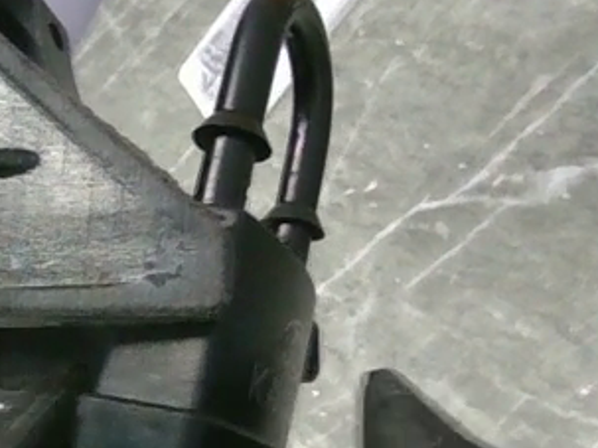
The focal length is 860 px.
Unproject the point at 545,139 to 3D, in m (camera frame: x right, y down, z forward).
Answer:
(0.101, -0.034, 0.359)

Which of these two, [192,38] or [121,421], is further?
[192,38]

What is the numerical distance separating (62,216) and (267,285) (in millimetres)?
31

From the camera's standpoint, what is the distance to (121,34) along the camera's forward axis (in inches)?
23.52

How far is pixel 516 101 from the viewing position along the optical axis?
1.219ft

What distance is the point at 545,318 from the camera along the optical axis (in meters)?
0.339

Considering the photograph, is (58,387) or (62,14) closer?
(58,387)

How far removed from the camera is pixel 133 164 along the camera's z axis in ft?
0.399

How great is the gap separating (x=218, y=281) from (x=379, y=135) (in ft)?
1.021

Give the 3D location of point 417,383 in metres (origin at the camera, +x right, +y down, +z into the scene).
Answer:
(0.051, 0.070, 0.371)

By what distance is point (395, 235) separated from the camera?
0.398 metres

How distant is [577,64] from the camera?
0.357m

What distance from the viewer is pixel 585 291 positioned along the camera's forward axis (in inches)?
13.03

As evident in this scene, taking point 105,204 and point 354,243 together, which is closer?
point 105,204

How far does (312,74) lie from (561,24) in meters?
0.249

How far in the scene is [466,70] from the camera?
393 millimetres

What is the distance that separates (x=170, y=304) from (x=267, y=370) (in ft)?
0.066

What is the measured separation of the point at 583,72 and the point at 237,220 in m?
0.271

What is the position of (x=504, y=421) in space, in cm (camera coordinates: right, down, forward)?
(8.1, 7.9, 33.9)

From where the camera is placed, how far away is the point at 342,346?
40.2cm

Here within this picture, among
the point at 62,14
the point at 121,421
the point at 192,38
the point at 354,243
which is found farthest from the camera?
the point at 62,14

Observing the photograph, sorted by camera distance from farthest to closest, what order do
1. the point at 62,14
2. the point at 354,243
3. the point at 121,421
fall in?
the point at 62,14 → the point at 354,243 → the point at 121,421
